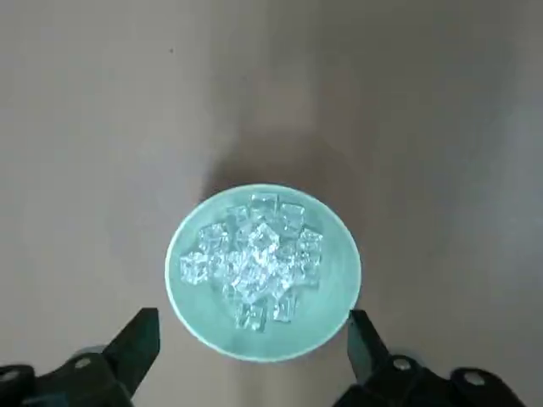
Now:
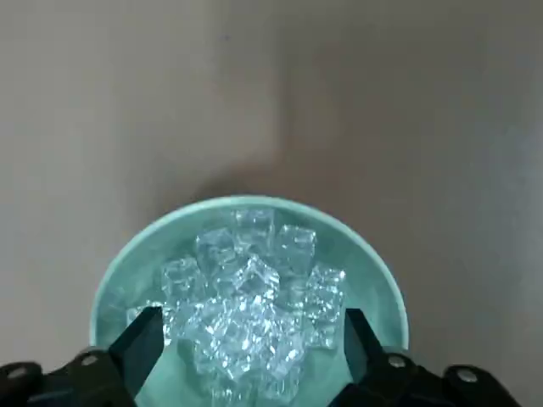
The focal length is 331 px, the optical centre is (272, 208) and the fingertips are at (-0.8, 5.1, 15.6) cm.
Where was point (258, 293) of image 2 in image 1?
[265, 246]
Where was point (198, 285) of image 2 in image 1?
[228, 244]
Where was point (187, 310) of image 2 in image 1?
[220, 261]
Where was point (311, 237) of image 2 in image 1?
[301, 211]
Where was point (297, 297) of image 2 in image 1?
[290, 251]
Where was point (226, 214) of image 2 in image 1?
[246, 195]
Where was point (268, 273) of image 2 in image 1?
[272, 235]
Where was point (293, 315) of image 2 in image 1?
[290, 264]
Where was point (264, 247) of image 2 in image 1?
[270, 219]
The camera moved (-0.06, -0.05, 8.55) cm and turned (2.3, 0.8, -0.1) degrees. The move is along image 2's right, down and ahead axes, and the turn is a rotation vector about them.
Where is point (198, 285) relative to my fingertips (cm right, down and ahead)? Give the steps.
In image 1: (228, 244)
Lens distortion: small
Without the rotation = (228, 244) rotated by (-2.3, -0.8, 0.1) degrees = (223, 258)
Disparity in y = 258 - 285 = -27 px
Pixels from centre = 258 - 208 = 50 px
Depth = (focal length * move down - pixels from centre * move ahead) / disparity = (331 * (-0.05) - 50 * 8.55) / (-27) = (-16.55 - 427.5) / (-27) = -444.05 / (-27) = 16.4 cm
Right of the camera = (x - centre x) * depth / focal length = (198 - 272) * 16.4 / 331 = -3.7 cm
Down from the camera = (y - centre y) * depth / focal length = (285 - 208) * 16.4 / 331 = 3.8 cm
From the fingertips = (right, down, depth) - fingertips = (-3.7, 3.8, 16.4) - (-0.8, 5.1, 15.6) = (-2.9, -1.3, 0.8) cm
Between the fingers? maybe
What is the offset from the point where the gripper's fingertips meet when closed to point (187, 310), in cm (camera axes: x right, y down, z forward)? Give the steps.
In image 1: (220, 261)
Lens distortion: small
Without the rotation = (220, 261) rotated by (-2.3, -0.8, 0.1) degrees = (215, 275)
Disparity in y = 275 - 310 = -35 px
Pixels from centre = 275 - 208 = 67 px
Depth = (focal length * move down - pixels from centre * move ahead) / disparity = (331 * (-0.05) - 67 * 8.55) / (-35) = (-16.55 - 572.85) / (-35) = -589.4 / (-35) = 16.8 cm
Right of the camera = (x - centre x) * depth / focal length = (187 - 272) * 16.8 / 331 = -4.3 cm
Down from the camera = (y - centre y) * depth / focal length = (310 - 208) * 16.8 / 331 = 5.2 cm
From the fingertips = (right, down, depth) - fingertips = (-4.3, 5.2, 16.8) - (-0.8, 5.1, 15.6) = (-3.5, 0.1, 1.2) cm
Between the fingers? maybe
